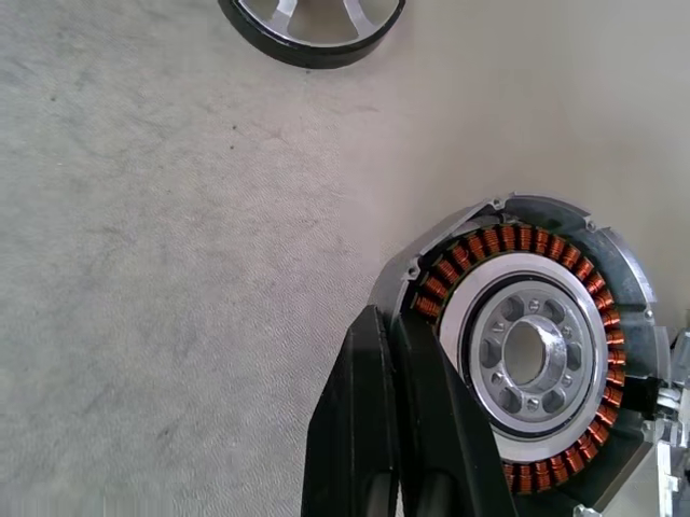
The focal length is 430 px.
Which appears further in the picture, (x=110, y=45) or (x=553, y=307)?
(x=110, y=45)

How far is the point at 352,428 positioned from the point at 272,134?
130 millimetres

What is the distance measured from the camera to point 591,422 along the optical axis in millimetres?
110

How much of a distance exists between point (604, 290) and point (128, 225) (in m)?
0.149

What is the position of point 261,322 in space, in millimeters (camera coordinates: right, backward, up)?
(-27, -148, -23)

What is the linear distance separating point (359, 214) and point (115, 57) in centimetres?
10.9

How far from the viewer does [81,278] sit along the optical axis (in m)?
0.136

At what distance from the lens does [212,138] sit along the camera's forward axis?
0.523 ft

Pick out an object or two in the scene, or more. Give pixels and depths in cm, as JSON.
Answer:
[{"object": "motor housing", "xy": [529, 344], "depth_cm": 11.4}]

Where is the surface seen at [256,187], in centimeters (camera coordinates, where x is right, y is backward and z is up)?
(-3.1, -15.9, 2.6)

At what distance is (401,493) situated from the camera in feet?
0.216

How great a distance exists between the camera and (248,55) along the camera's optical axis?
0.575 ft

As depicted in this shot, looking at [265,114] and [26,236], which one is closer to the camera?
[26,236]

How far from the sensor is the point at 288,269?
155 mm

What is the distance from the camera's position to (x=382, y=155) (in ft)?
0.578

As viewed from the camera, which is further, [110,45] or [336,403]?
[110,45]

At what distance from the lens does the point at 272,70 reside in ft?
0.577

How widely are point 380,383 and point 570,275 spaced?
0.241 ft
